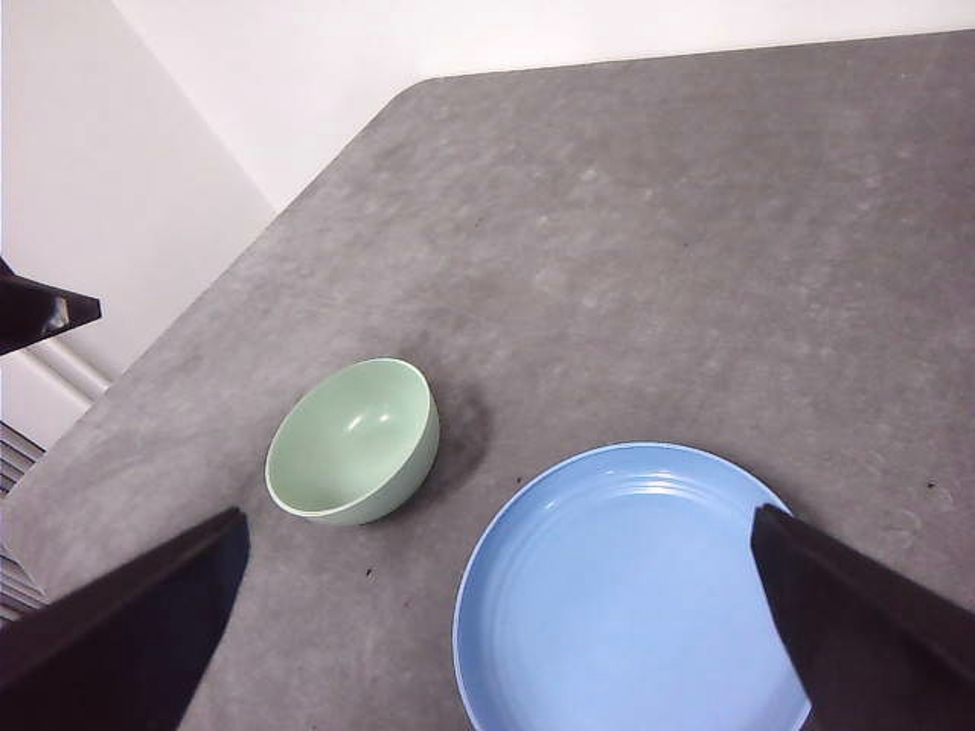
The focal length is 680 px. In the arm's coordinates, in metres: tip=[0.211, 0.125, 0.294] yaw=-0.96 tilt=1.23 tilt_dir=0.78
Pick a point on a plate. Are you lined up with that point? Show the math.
Plate: at (632, 596)
Where the gripper would land if lowered vertically: below the image
Gap right in the image ~ -0.039 m
Gap up in the image ~ 0.126 m
Image right, in the arm's axes = (cos(yaw), sin(yaw)) = (cos(-0.96), sin(-0.96)) = (0.574, -0.819)
Image up, in the arm's axes = (-sin(yaw), cos(yaw)) = (0.819, 0.574)
Move = gap right * image right + gap up * image up = -0.039 * (0.574, -0.819) + 0.126 * (0.819, 0.574) = (0.081, 0.104) m
New position = tip + move = (0.211, 0.125) + (0.081, 0.104) = (0.292, 0.229) m
Length of the move = sqrt(0.081**2 + 0.104**2) = 0.132 m
Lined up (within 0.02 m)? 0.132 >= 0.02, so no
